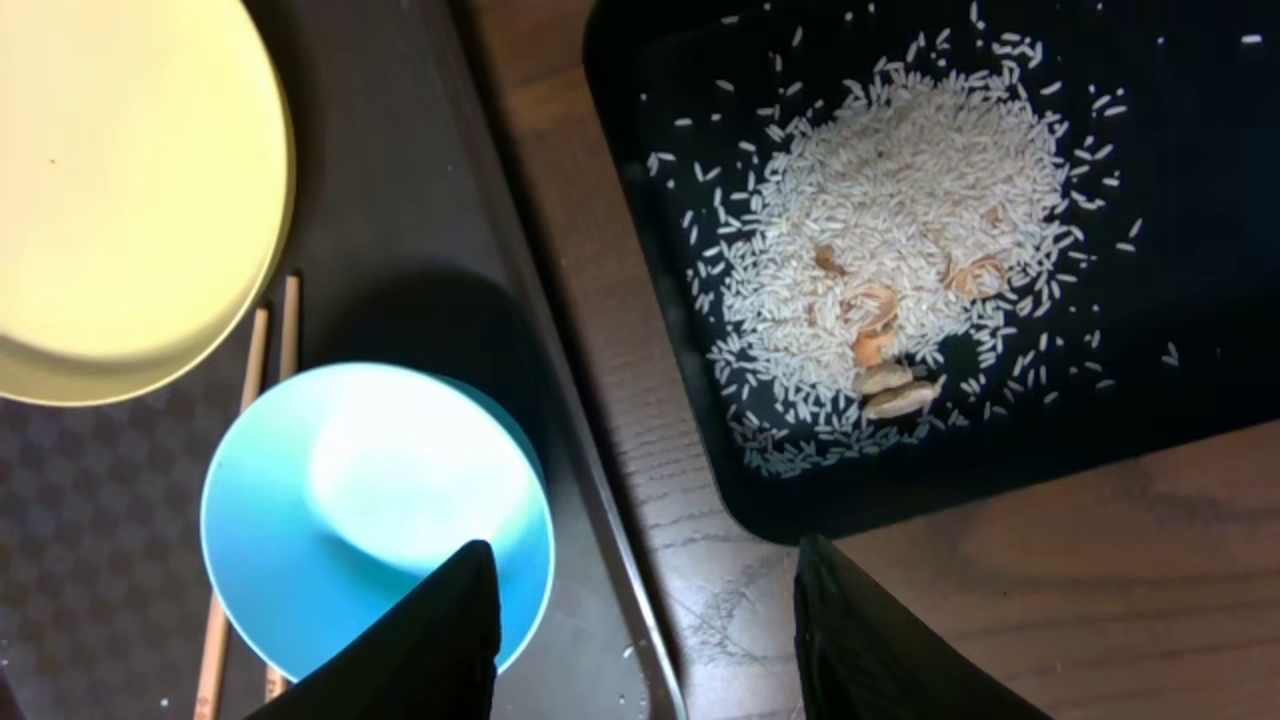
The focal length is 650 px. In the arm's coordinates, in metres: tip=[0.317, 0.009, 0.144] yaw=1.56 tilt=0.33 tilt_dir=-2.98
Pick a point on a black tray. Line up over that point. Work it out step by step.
Black tray: pixel (1185, 293)
Going straight down, the gripper lands at: (660, 407)
Error right in the image ~ 0.186 m
Error up in the image ~ 0.045 m
Image right, in the arm's axes = (cos(yaw), sin(yaw)) = (cos(1.56), sin(1.56)) = (0.011, 1.000)
Image up, in the arm's axes = (-sin(yaw), cos(yaw)) = (-1.000, 0.011)
Move = error right * image right + error up * image up = 0.186 * (0.011, 1.000) + 0.045 * (-1.000, 0.011) = (-0.043, 0.186) m
Goal = tip + move = (0.317, 0.009) + (-0.043, 0.186) = (0.274, 0.195) m
Distance to move = sqrt((-0.043)**2 + 0.186**2) = 0.191 m
Lined up before the move (within 0.02 m)? 0.191 >= 0.02, so no
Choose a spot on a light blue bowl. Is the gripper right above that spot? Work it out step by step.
Light blue bowl: pixel (309, 579)
Going straight down, the gripper lands at: (660, 407)
Error right in the image ~ -0.133 m
Error up in the image ~ -0.064 m
Image right, in the arm's axes = (cos(yaw), sin(yaw)) = (cos(1.56), sin(1.56)) = (0.011, 1.000)
Image up, in the arm's axes = (-sin(yaw), cos(yaw)) = (-1.000, 0.011)
Move = error right * image right + error up * image up = -0.133 * (0.011, 1.000) + (-0.064) * (-1.000, 0.011) = (0.063, -0.134) m
Goal = tip + move = (0.317, 0.009) + (0.063, -0.134) = (0.380, -0.125) m
Distance to move = sqrt(0.063**2 + (-0.134)**2) = 0.148 m
Lined up (within 0.02 m)? 0.148 >= 0.02, so no
